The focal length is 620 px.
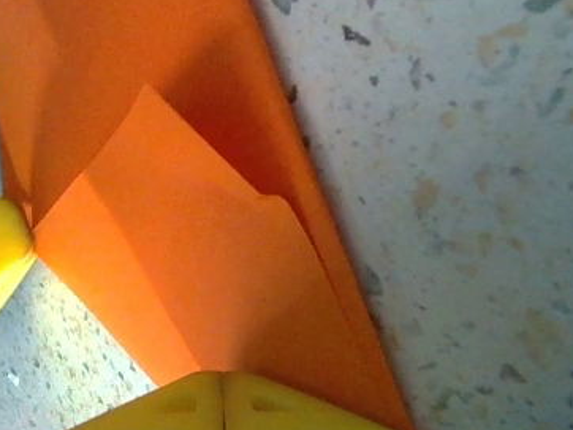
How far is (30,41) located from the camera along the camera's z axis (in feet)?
0.416

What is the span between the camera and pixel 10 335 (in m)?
0.190

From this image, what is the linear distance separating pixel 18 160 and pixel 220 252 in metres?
0.079

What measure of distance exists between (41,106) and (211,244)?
6.3 centimetres

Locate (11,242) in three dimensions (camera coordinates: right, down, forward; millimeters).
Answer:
(-63, 6, 136)

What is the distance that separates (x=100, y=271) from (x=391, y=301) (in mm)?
65

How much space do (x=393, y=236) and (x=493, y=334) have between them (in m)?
0.015

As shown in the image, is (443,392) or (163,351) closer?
(443,392)

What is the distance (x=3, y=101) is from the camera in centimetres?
14.4

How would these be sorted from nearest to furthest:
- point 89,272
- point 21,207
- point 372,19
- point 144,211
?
point 372,19 → point 144,211 → point 89,272 → point 21,207

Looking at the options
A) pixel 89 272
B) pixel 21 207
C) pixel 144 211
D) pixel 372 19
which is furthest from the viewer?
pixel 21 207

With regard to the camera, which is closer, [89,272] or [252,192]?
[252,192]

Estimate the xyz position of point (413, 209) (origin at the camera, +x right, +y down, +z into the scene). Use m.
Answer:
(0.014, -0.001, 0.069)

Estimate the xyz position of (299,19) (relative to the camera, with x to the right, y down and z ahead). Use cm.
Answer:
(0.2, -2.4, 7.5)

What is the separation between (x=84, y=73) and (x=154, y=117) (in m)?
0.028

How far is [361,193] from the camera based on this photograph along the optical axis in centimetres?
7.4

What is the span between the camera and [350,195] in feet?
0.248

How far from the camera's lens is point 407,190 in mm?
70

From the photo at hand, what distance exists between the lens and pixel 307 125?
0.078 m

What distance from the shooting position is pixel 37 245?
0.463 feet

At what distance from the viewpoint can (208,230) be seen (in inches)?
3.55

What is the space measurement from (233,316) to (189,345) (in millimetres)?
14

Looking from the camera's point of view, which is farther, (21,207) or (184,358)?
(21,207)
